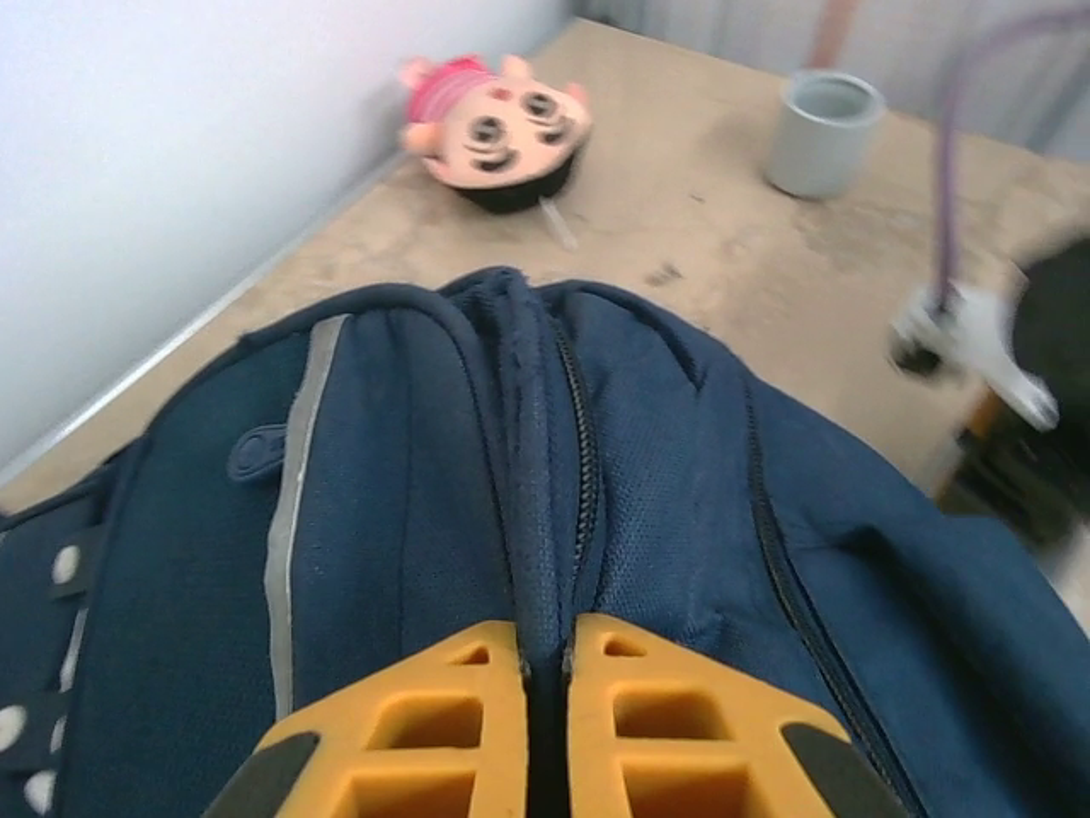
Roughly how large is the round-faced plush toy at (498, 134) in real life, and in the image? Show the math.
True size ≈ 15.3 cm
Edge pixels: (402, 134), (588, 134)
Apparent size = 588 - 402 = 186 px
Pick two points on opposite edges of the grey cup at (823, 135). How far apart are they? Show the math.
True size ≈ 7.5 cm
Edge pixels: (781, 119), (866, 153)
Apparent size = sqrt((866 - 781)^2 + (153 - 119)^2) = 92 px
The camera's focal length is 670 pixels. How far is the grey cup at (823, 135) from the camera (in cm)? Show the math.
Distance from the camera = focal length * true size / apparent size = 670 * 7.5 / 92 = 54.6 cm
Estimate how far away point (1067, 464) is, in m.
0.301
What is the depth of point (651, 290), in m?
0.504
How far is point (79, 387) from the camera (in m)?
0.497
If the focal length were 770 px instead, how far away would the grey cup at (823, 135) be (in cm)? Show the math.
Distance from the camera = focal length * true size / apparent size = 770 * 7.5 / 92 = 62.8 cm
